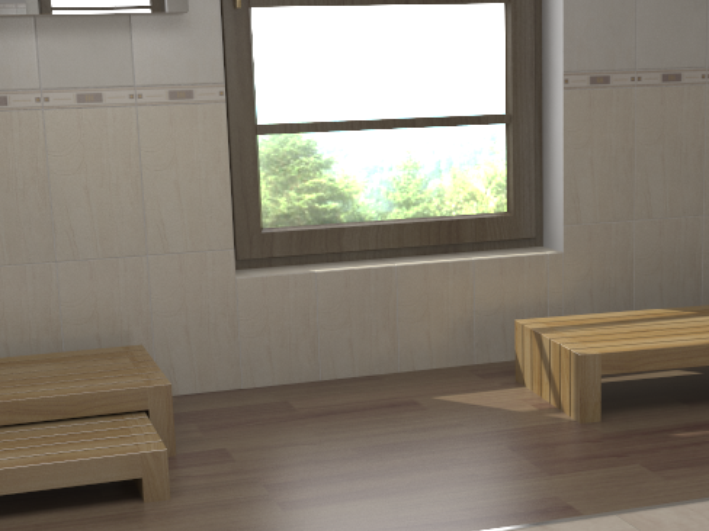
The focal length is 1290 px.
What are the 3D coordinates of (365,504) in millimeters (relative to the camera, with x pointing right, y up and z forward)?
(28, -616, 3289)

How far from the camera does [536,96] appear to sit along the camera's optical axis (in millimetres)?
4972

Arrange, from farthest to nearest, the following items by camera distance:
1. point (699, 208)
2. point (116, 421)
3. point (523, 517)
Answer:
point (699, 208) → point (116, 421) → point (523, 517)

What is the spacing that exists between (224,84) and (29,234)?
823 mm

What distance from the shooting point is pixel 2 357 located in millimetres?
4212

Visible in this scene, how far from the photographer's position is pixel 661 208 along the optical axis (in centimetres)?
499

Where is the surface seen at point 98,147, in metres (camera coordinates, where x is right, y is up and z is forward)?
(-0.85, 0.39, 4.34)

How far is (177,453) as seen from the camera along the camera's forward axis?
3813 mm

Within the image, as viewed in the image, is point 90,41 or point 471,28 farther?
point 471,28

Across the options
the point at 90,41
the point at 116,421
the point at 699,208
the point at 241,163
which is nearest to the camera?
the point at 116,421

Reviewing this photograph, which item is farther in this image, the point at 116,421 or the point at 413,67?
the point at 413,67

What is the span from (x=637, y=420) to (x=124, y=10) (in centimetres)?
209

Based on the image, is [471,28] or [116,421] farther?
[471,28]

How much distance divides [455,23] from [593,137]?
0.67 metres

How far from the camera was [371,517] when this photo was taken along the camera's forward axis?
10.5 feet

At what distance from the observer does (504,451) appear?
3.70 metres

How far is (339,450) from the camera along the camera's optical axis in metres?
3.78

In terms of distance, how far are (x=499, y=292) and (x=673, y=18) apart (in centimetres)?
122

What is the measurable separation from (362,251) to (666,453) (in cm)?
160

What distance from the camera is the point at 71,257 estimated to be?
4359 mm

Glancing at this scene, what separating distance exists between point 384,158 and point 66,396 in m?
1.68

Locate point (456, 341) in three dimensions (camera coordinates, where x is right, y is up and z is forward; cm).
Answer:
(38, -29, 481)

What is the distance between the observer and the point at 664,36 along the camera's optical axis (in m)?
4.89
